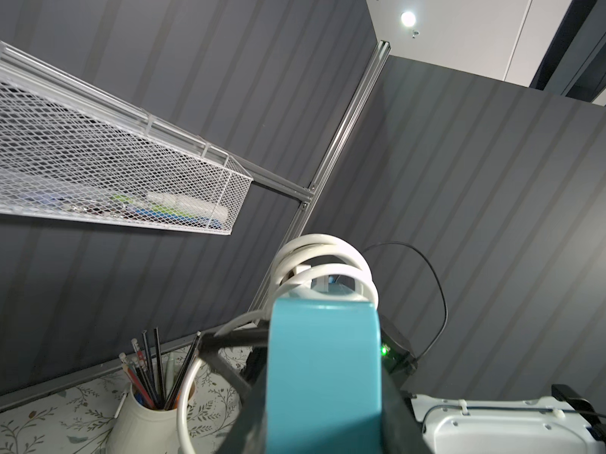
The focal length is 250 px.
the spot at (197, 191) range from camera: 17.3 inches
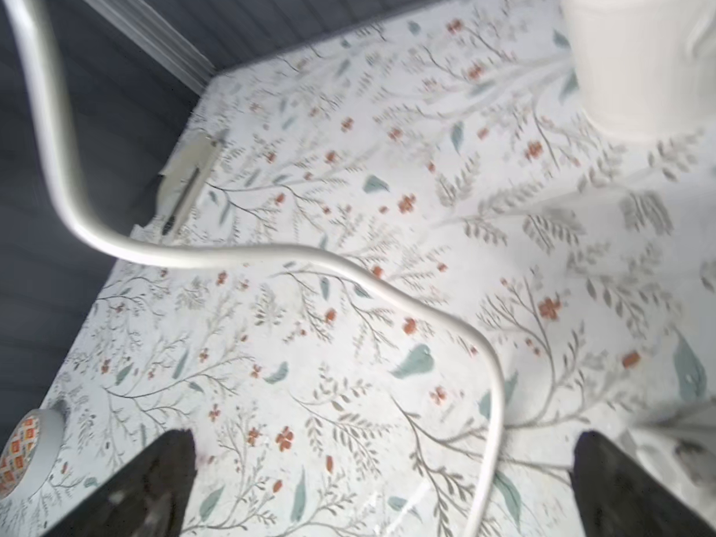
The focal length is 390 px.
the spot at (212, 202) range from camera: 21.0 inches
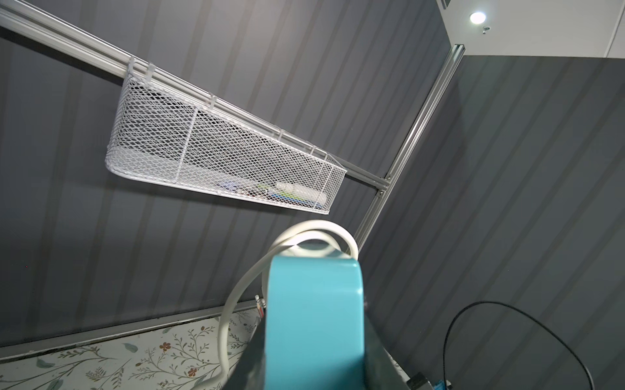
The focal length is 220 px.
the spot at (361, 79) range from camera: 22.2 inches
